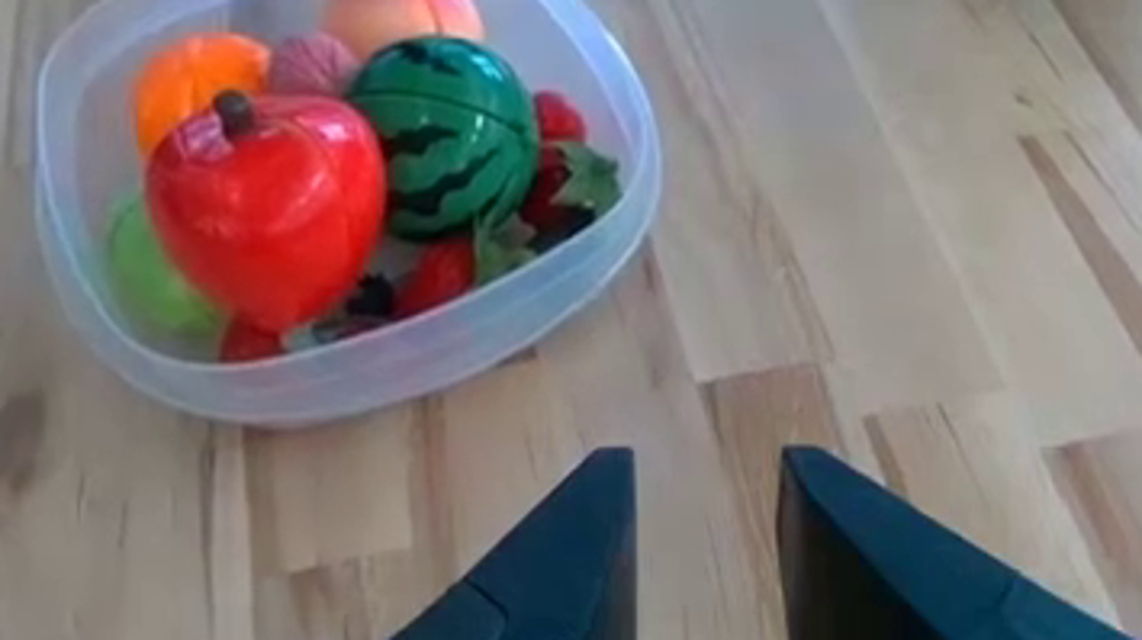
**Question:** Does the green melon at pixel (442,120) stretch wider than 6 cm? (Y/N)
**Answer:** N

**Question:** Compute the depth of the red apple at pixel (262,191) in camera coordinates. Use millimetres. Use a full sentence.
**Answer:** The camera is separated from the red apple at pixel (262,191) by 248 mm.

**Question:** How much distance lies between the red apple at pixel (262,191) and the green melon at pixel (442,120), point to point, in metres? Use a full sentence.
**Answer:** distance from the red apple at pixel (262,191) to the green melon at pixel (442,120) is roughly 0.055 m

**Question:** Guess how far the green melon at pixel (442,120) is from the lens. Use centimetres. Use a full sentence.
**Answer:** The distance from the camera to the green melon at pixel (442,120) is 28.2 cm.

